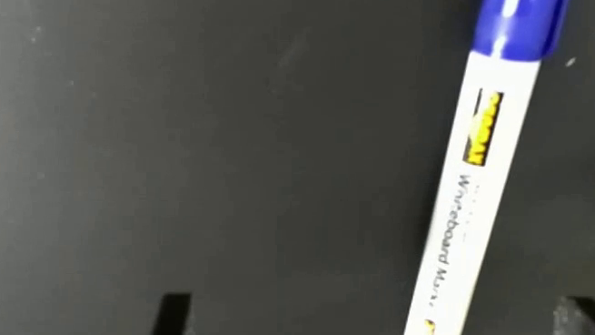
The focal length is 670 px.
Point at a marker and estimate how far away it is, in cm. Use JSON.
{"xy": [474, 173], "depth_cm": 16.7}
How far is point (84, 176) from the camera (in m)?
0.180
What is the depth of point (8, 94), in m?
0.169
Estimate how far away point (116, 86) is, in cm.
16.8
